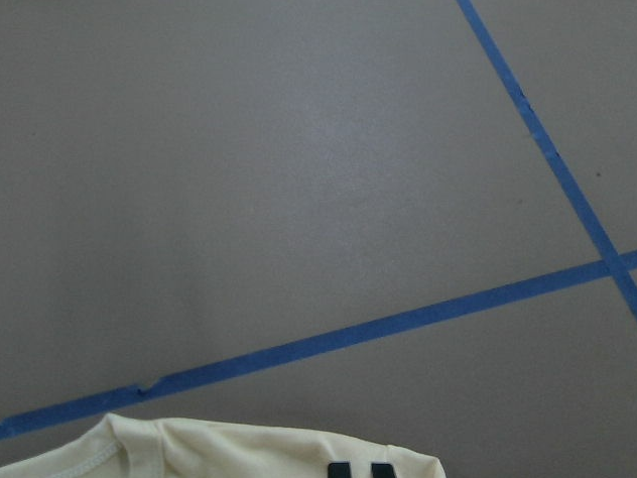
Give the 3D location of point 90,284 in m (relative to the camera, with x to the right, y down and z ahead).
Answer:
(-0.130, 0.026, 0.265)

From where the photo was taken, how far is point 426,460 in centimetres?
22.1

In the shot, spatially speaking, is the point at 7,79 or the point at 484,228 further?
the point at 7,79

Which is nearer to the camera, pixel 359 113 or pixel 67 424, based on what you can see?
pixel 67 424

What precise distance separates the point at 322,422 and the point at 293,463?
2.3 cm

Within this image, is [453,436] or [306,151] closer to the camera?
[453,436]

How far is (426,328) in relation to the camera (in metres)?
0.250

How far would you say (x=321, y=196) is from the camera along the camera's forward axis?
287mm

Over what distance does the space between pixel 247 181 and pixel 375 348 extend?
5.09 inches

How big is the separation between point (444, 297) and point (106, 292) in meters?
0.189

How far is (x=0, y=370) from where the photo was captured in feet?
0.801

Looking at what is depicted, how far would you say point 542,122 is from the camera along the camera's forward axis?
1.010 ft

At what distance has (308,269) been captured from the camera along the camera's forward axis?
0.266 m

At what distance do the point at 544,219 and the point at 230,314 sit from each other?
192 millimetres

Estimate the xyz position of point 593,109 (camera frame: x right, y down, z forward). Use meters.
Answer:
(0.185, -0.087, 0.312)

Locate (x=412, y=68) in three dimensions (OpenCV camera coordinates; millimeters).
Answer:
(67, -122, 332)

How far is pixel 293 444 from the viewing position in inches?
8.91

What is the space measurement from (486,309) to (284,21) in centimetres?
25.6

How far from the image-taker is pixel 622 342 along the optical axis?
24.4 centimetres

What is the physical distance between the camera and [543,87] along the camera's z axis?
1.053 ft

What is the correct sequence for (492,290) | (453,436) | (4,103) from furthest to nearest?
(4,103)
(492,290)
(453,436)

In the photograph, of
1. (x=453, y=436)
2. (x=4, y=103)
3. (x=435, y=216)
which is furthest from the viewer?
(x=4, y=103)

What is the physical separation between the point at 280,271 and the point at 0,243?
16.9cm
